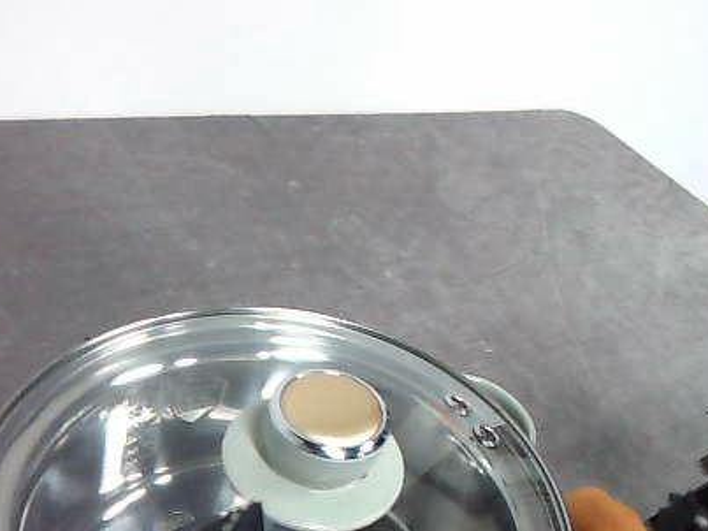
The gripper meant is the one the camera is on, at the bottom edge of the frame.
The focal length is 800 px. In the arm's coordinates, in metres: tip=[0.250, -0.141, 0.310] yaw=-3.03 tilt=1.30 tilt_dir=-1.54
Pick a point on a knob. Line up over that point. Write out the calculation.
Knob: pixel (318, 442)
Spot straight below the gripper: below the picture
Error right in the picture: about -0.023 m
Error up in the picture: about 0.121 m
Picture right, in the arm's axes = (cos(yaw), sin(yaw)) = (cos(-3.03), sin(-3.03)) = (-0.994, -0.111)
Picture up, in the arm's axes = (-sin(yaw), cos(yaw)) = (0.111, -0.994)
Move = error right * picture right + error up * picture up = -0.023 * (-0.994, -0.111) + 0.121 * (0.111, -0.994) = (0.036, -0.118) m
Goal = tip + move = (0.250, -0.141) + (0.036, -0.118) = (0.286, -0.259) m
Length of the move = sqrt(0.036^2 + (-0.118)^2) = 0.123 m
Already lined up (within 0.02 m)? 0.123 >= 0.02, so no
